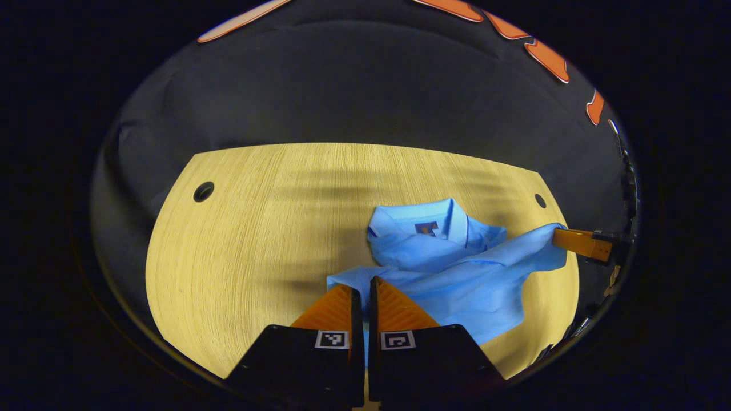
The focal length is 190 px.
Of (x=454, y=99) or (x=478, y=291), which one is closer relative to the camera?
(x=478, y=291)

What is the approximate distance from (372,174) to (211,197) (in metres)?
0.360

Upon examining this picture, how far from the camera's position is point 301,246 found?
265mm

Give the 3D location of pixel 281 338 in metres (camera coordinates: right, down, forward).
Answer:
(-0.039, 0.069, 0.059)

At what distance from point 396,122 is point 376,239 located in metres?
0.268

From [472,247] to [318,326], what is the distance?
27.8 cm

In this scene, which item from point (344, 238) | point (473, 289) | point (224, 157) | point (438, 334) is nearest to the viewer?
point (438, 334)

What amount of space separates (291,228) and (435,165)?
344 mm

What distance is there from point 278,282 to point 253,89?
1.261 feet

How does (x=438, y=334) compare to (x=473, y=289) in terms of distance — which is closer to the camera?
(x=438, y=334)

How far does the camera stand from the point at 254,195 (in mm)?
310

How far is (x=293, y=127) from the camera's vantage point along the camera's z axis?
33.7cm

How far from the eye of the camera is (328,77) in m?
0.228

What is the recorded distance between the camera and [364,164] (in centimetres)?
38.2

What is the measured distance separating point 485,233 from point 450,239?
0.083 metres

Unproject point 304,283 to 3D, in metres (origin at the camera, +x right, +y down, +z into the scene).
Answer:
(-0.087, 0.120, 0.231)

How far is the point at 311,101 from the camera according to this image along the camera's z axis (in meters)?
0.277

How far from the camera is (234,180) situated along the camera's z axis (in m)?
0.324

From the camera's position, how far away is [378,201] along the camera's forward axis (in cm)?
33.1

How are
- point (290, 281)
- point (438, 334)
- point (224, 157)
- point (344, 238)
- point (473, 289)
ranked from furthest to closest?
point (224, 157)
point (344, 238)
point (290, 281)
point (473, 289)
point (438, 334)

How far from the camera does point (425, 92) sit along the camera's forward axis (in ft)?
0.835

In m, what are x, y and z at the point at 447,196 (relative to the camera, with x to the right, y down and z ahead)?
(0.169, -0.030, 0.348)
